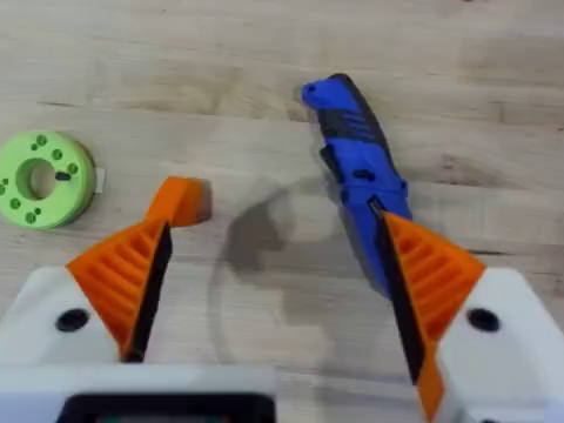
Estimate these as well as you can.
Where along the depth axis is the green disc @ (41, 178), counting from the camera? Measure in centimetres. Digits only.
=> 39.0
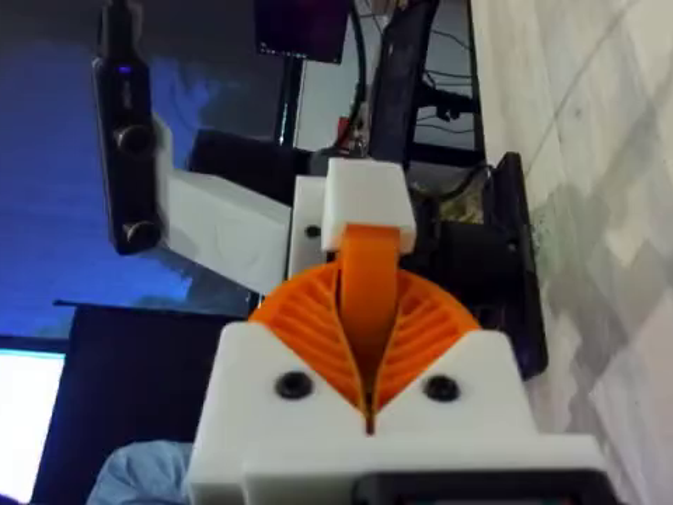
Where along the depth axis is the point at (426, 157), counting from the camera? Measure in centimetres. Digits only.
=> 261.6
